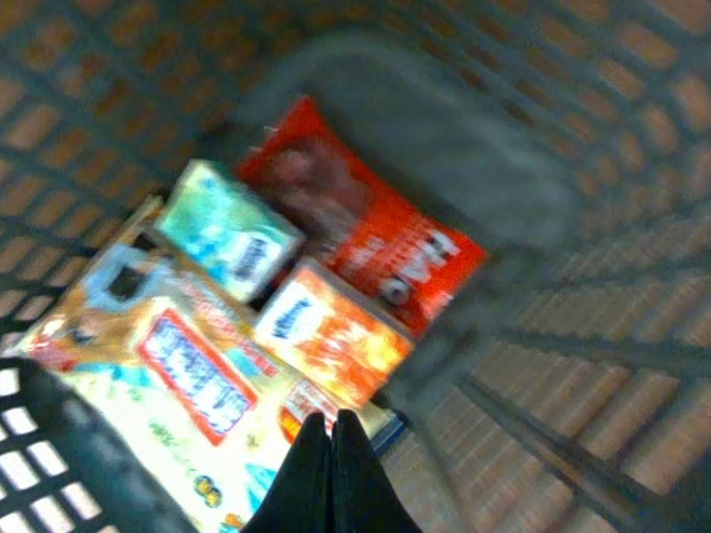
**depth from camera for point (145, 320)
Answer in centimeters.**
28.9 centimeters

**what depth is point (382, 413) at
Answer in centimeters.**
30.2 centimeters

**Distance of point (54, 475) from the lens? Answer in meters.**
0.277 meters

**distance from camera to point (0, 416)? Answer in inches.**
10.0 inches

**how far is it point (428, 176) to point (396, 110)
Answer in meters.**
0.048 meters

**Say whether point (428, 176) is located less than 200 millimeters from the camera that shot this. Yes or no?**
no

